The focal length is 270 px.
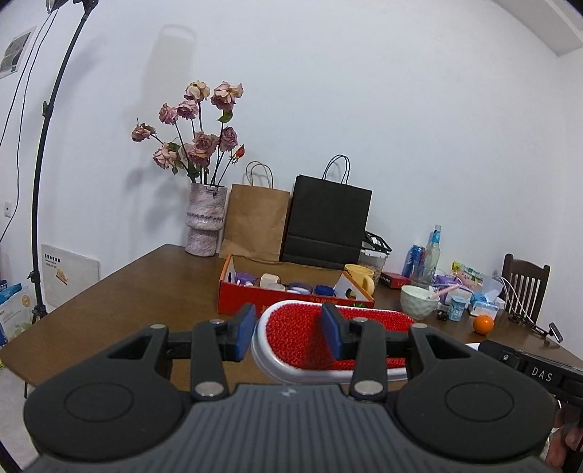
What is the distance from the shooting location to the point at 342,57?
86.7 cm

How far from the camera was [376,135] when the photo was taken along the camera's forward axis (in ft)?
3.053

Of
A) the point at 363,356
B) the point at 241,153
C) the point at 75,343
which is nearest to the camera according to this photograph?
the point at 363,356

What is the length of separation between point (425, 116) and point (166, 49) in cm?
110.1

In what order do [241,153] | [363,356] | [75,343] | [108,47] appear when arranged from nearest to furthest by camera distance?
[363,356]
[75,343]
[241,153]
[108,47]

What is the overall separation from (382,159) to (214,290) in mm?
750

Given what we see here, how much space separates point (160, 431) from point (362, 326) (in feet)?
0.261

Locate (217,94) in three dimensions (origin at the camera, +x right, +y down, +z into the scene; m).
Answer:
(-0.182, -0.370, 0.590)

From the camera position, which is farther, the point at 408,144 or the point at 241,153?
the point at 408,144

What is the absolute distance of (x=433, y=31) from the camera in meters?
0.843

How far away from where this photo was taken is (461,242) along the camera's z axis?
101.9cm

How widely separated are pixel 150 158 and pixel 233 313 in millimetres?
740

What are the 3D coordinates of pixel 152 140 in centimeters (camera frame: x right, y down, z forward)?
(-52.7, -39.3, 89.8)

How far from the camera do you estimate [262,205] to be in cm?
90.3

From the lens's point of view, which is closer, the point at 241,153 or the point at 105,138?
the point at 241,153

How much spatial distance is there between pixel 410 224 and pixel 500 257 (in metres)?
0.576

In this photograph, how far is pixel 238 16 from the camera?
2.663 feet

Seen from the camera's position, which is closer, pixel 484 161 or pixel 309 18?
pixel 309 18

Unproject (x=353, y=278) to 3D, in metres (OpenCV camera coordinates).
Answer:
(0.185, 0.105, 0.775)

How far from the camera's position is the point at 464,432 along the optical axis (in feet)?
0.123

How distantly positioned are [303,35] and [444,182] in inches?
32.39

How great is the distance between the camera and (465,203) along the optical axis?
3.240ft

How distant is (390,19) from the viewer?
2.730 ft
